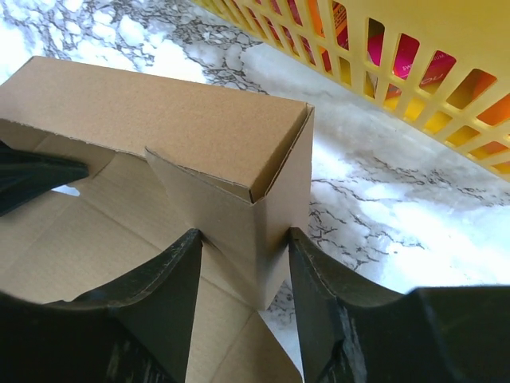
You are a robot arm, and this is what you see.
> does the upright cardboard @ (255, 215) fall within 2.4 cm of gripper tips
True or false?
False
